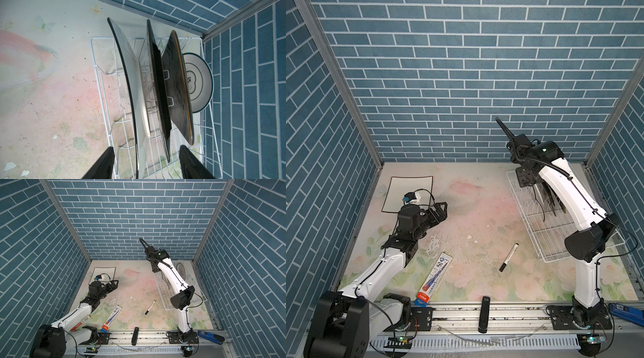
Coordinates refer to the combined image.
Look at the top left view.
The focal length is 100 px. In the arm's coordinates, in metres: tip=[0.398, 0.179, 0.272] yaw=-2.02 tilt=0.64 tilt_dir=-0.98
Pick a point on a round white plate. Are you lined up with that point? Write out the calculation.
Round white plate: pixel (199, 80)
Going straight down, the gripper lands at: (135, 139)
Error right in the picture ≈ 0.221 m
Error up in the picture ≈ 0.101 m
Picture right, in the arm's axes = (cos(yaw), sin(yaw)) = (cos(-2.02), sin(-2.02)) = (-0.434, -0.901)
Picture up, in the arm's axes = (-sin(yaw), cos(yaw)) = (0.901, -0.434)
Move = error right × picture right + error up × picture up = 0.221 × (-0.434, -0.901) + 0.101 × (0.901, -0.434) = (-0.005, -0.243) m
Target = tip + move = (0.398, 0.179) + (-0.005, -0.243) = (0.393, -0.064) m
Distance to move = √((-0.005)² + (-0.243)²) = 0.243 m
Lined up (within 0.02 m)? 0.243 ≥ 0.02, so no
